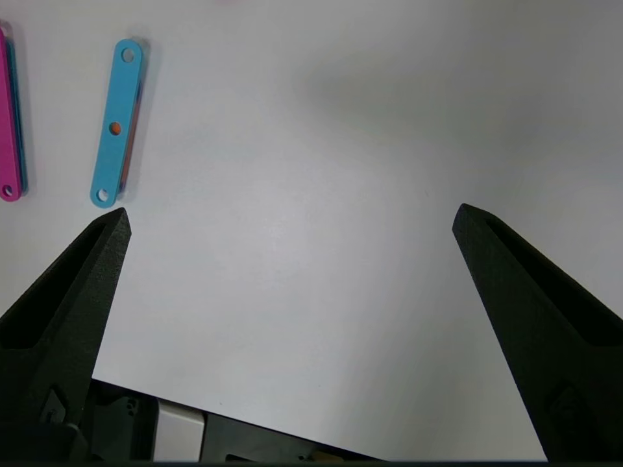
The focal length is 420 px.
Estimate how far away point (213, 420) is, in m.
0.441
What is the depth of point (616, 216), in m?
0.263
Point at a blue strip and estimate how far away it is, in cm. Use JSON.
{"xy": [124, 78], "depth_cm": 28.8}
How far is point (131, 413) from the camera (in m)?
0.469
